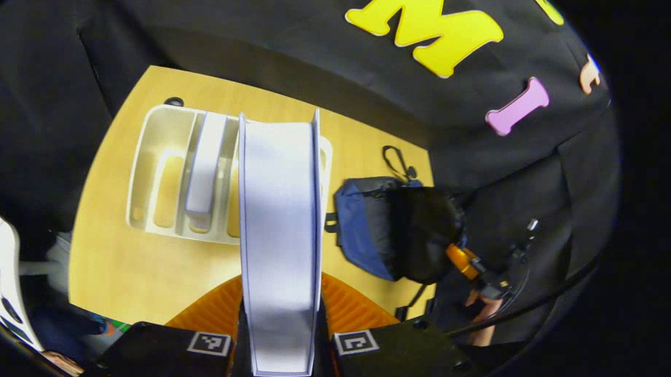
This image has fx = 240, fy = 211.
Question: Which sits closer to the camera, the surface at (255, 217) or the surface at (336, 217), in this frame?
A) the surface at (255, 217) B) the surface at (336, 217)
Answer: A) the surface at (255, 217)

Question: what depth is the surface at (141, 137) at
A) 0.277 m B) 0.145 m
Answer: A) 0.277 m

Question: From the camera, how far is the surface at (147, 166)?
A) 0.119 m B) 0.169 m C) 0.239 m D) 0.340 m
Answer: D) 0.340 m

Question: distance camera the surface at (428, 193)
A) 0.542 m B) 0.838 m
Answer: A) 0.542 m

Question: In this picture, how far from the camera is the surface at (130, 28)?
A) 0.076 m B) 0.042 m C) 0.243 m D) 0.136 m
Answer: C) 0.243 m

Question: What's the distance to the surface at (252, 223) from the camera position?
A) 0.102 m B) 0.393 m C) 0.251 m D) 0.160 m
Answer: A) 0.102 m

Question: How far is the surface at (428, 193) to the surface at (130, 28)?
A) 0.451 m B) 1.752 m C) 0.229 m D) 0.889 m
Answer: D) 0.889 m

